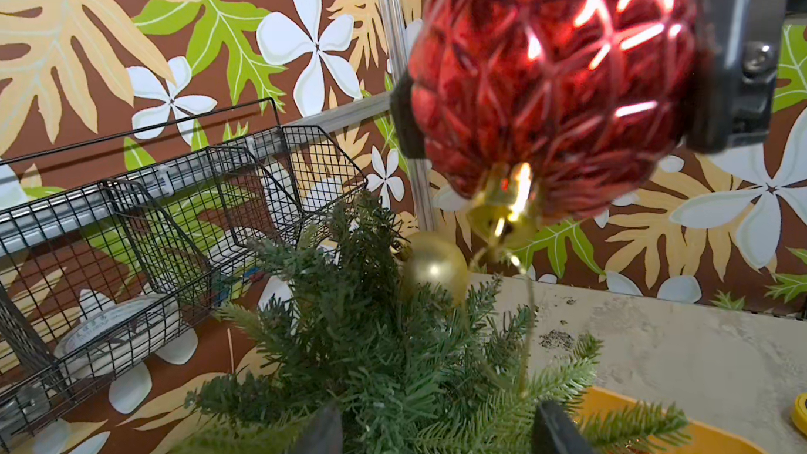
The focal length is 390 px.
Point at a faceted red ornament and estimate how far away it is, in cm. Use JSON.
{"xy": [553, 56], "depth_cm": 5.8}
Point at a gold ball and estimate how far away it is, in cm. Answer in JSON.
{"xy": [435, 265], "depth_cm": 25.3}
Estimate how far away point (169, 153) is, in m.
0.47
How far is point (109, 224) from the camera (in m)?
0.42
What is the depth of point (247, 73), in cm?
55.5
